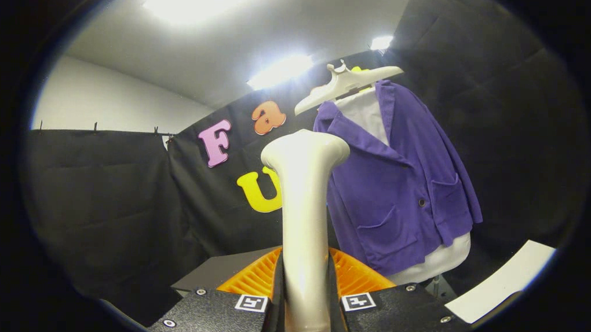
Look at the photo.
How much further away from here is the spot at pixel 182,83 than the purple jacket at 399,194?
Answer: Depth difference is 1456 mm.
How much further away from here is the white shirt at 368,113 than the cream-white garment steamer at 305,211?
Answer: Depth difference is 367 mm.
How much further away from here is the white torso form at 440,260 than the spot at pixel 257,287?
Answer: Depth difference is 297 mm.
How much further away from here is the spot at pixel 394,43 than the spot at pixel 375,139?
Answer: Depth difference is 378 mm.
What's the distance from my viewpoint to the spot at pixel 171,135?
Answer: It's 1267 mm away.
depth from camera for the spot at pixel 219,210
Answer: Close to 1116 mm.
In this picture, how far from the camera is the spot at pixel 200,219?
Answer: That's 1114 mm.
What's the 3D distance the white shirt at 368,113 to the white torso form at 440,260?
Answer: Around 568 mm, point to point.
